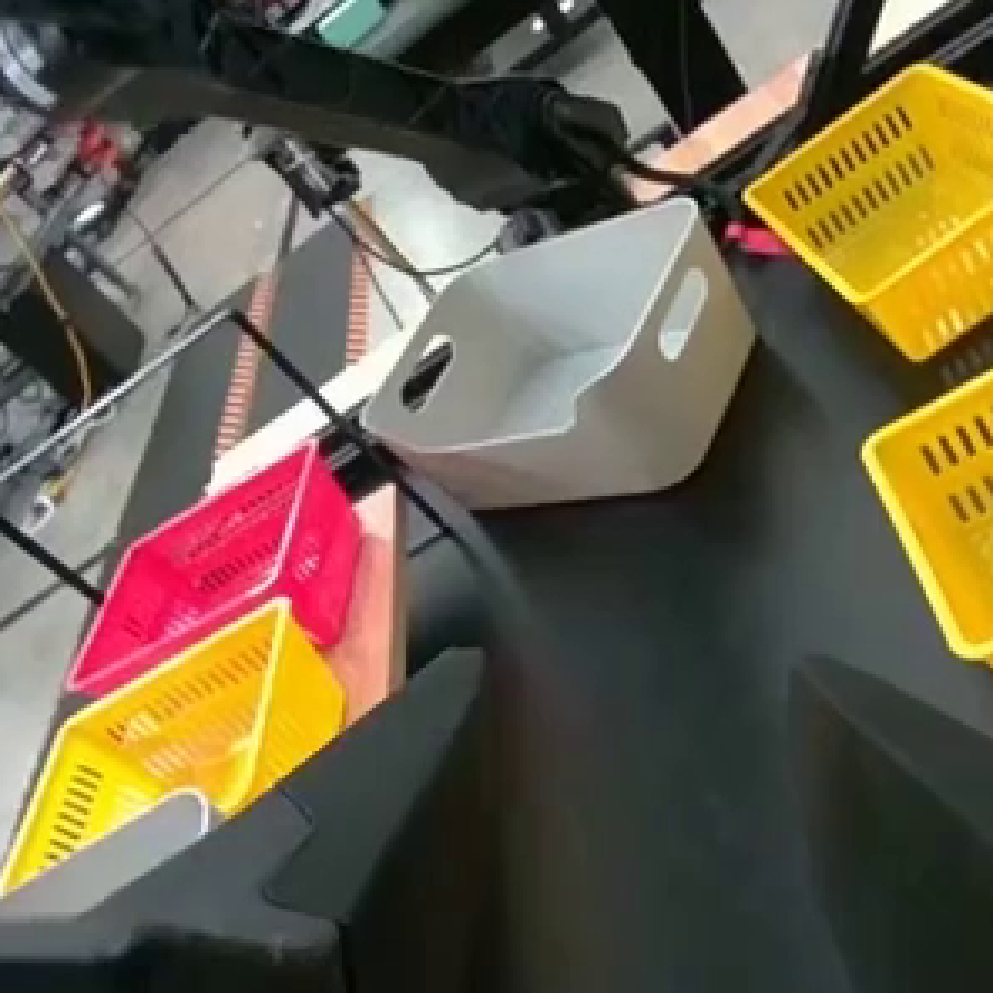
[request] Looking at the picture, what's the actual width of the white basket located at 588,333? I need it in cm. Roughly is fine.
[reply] About 22 centimetres
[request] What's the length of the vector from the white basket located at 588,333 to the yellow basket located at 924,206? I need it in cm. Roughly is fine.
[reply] About 21 centimetres
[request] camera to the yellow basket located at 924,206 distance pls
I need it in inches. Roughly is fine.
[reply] About 22 inches
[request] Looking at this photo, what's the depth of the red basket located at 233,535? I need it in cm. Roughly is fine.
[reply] About 63 centimetres
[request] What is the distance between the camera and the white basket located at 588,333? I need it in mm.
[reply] About 680 millimetres
